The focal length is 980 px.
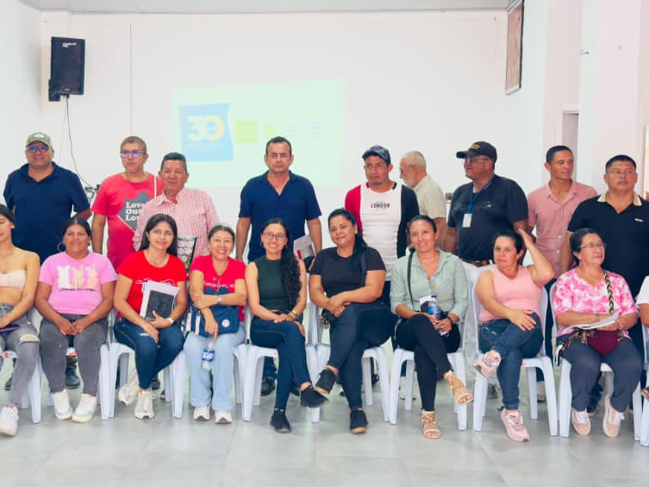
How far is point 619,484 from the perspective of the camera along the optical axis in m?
3.84

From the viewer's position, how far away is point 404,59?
9417 mm

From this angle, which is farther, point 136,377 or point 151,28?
point 151,28

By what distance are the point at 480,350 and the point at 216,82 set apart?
5.46 meters

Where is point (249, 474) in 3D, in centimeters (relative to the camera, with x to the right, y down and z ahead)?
(-30, 91, 385)

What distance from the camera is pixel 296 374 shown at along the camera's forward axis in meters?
4.75

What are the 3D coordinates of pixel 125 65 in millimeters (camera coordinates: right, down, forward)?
(-1964, -1749, 9509)

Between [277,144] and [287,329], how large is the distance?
103cm

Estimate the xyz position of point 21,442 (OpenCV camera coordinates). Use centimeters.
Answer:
(-133, 88, 425)

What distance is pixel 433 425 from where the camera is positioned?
4530 mm

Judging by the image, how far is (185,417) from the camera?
478cm

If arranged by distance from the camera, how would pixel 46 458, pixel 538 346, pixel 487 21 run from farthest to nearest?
pixel 487 21 > pixel 538 346 > pixel 46 458

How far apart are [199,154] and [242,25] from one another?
4.36 ft

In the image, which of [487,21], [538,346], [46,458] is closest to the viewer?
[46,458]

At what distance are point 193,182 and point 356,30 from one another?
2.16 m

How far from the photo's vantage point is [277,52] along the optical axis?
947 cm

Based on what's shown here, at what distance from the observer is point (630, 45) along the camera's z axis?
221 inches

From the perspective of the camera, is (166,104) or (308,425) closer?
(308,425)

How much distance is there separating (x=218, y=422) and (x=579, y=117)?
3.05 metres

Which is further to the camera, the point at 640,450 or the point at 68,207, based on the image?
the point at 68,207

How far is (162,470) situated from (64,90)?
6218 millimetres

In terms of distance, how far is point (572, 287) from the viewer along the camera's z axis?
4637mm

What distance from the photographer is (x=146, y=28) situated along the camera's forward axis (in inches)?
374
